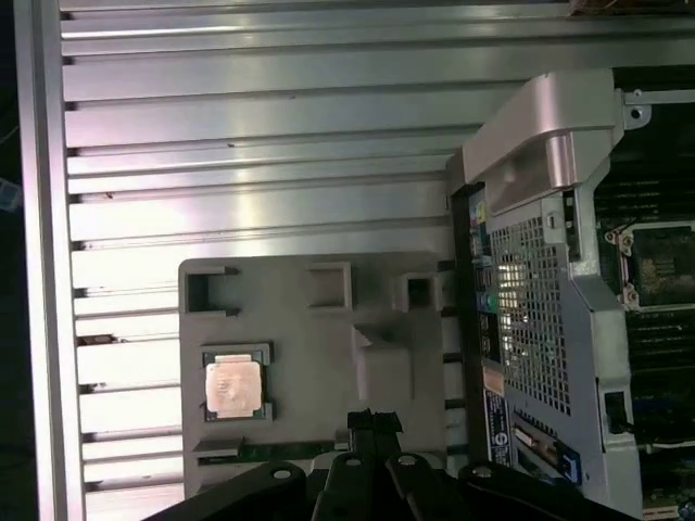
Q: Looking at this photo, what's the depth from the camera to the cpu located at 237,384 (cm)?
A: Seen from the camera, the cpu located at 237,384 lies at a depth of 33.8 cm.
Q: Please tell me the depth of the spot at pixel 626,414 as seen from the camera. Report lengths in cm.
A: The depth of the spot at pixel 626,414 is 20.3 cm.
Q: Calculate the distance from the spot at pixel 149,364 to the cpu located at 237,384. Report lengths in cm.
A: The Euclidean distance from the spot at pixel 149,364 to the cpu located at 237,384 measures 8.1 cm.
